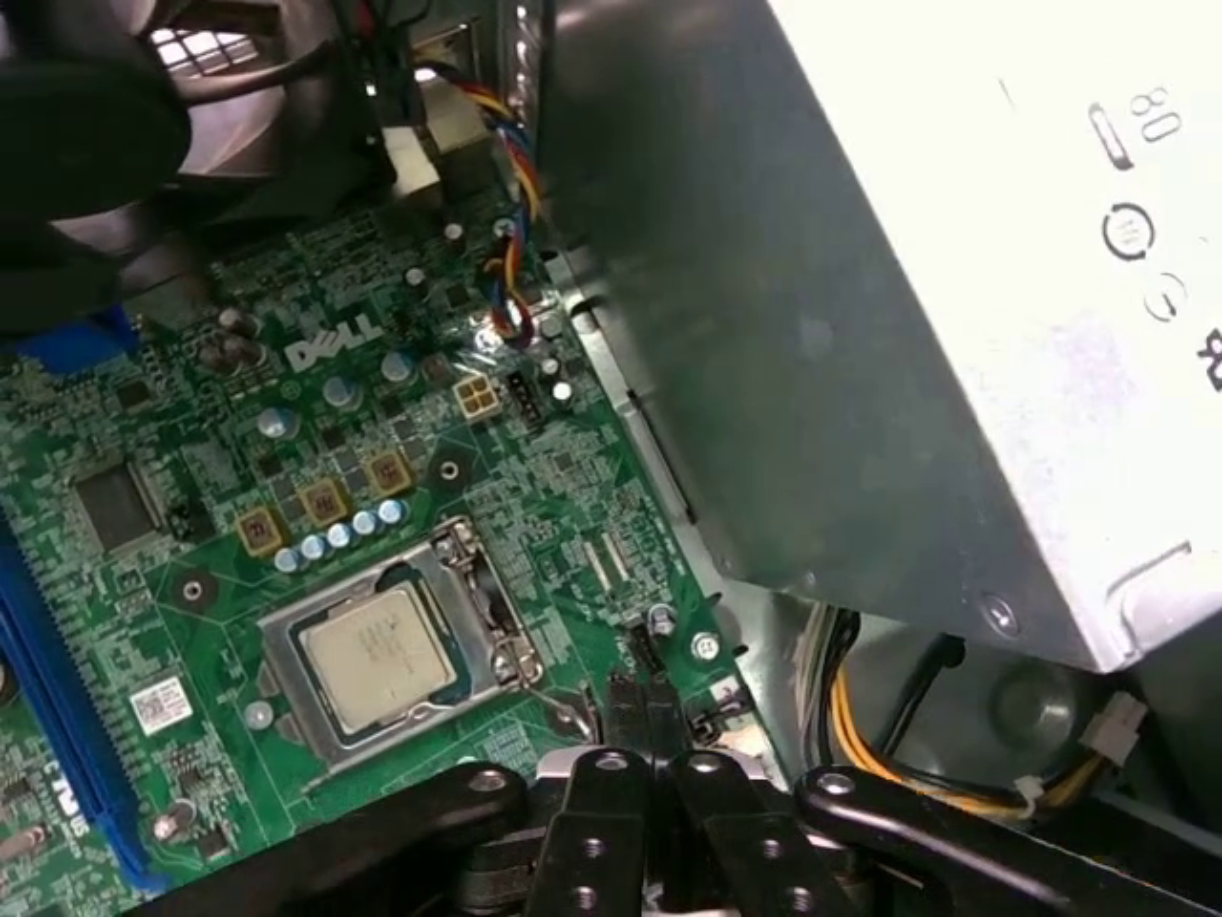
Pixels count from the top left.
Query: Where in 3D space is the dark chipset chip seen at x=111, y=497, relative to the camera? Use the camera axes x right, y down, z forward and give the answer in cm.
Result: (-13.2, 0.7, 19.9)
